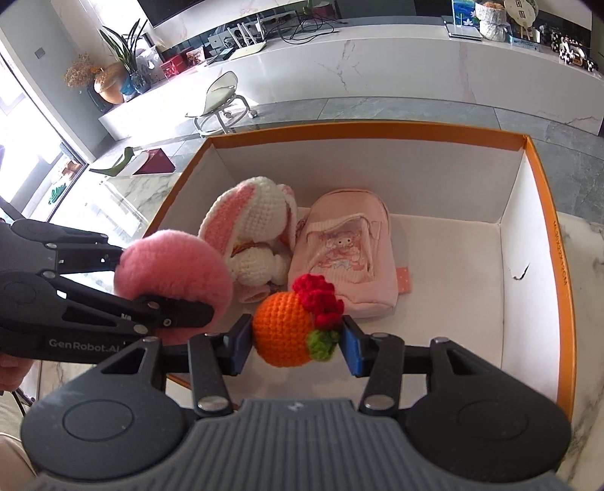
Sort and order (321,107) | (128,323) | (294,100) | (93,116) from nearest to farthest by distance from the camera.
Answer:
(128,323), (321,107), (294,100), (93,116)

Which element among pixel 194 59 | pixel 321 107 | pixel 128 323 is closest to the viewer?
pixel 128 323

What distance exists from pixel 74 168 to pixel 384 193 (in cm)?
304.8

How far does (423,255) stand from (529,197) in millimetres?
115

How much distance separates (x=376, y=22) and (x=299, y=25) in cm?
39.7

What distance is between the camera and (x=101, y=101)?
1.702 m

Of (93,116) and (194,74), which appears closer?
(194,74)

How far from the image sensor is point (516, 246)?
17.7 centimetres

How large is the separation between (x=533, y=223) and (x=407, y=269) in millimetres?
119

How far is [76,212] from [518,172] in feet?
7.544

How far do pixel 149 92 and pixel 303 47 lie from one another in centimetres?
109.0

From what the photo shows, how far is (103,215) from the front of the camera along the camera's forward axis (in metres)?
0.496

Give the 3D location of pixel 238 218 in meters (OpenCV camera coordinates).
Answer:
(-0.044, -0.027, 0.208)

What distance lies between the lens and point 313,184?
0.275 metres

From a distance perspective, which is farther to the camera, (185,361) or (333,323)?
(333,323)

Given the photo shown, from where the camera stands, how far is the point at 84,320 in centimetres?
9.5

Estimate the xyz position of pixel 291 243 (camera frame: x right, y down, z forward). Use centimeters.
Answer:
(-0.5, -1.0, 24.8)

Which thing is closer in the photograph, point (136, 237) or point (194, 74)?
point (136, 237)

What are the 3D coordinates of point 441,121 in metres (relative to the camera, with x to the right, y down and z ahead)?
(0.566, -0.520, 0.916)

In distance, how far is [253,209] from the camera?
211 mm

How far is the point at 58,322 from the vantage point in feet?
0.266

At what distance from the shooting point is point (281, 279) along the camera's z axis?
25.0cm

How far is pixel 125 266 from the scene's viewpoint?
14.7 centimetres
